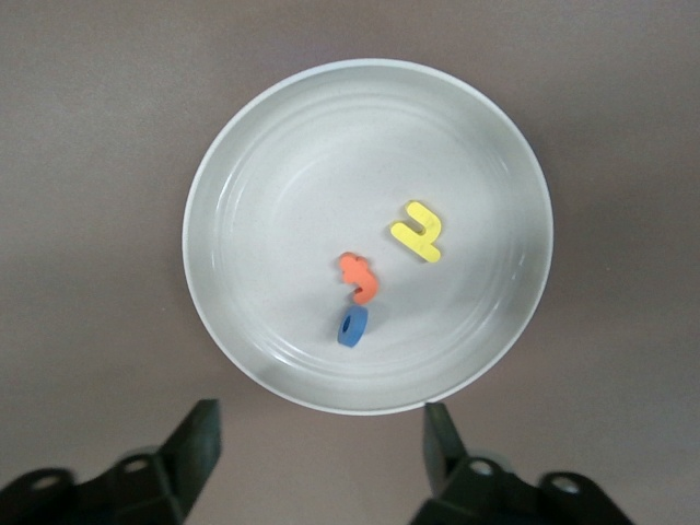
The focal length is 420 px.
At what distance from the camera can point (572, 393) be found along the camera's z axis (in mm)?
286

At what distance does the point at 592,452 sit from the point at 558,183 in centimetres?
19.9

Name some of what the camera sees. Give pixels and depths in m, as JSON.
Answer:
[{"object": "beige plate", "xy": [275, 176], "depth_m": 0.230}]

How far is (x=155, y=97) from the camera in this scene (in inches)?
8.71

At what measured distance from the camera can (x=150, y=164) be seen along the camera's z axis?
9.15 inches

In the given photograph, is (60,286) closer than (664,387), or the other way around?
(60,286)

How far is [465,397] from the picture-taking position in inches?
11.25

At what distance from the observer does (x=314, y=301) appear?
255 mm

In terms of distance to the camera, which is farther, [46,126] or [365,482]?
[365,482]

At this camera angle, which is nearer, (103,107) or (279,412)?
(103,107)

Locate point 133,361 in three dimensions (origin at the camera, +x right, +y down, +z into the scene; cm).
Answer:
(-14.1, 6.3, 27.2)

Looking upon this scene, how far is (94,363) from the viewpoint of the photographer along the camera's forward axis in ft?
0.889

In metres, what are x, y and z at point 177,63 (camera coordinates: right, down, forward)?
(-0.090, -0.103, 0.216)

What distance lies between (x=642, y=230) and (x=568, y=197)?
0.171ft

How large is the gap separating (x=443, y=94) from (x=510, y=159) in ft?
0.159

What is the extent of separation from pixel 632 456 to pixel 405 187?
0.261 m

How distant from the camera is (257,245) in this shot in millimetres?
241

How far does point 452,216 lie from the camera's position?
240 millimetres
